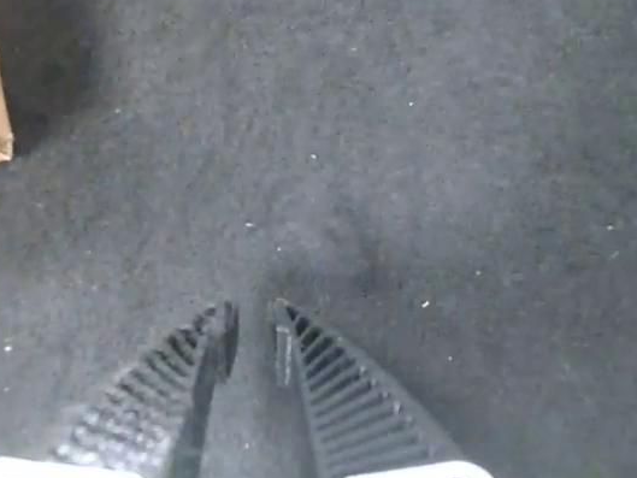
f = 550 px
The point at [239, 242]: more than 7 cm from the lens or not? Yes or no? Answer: yes
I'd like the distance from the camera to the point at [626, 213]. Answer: 15.0 cm from the camera.
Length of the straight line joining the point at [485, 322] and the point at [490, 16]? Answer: Around 8.4 cm, point to point.
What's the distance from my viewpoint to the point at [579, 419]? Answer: The camera is 14.7 cm from the point at [579, 419].
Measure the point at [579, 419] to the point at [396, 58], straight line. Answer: I get 10.8 cm.
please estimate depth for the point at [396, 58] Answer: Close to 15.4 cm.
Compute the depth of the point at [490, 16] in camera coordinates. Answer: Its depth is about 15.5 cm.
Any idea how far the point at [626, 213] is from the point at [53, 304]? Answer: That's roughly 15.8 cm.
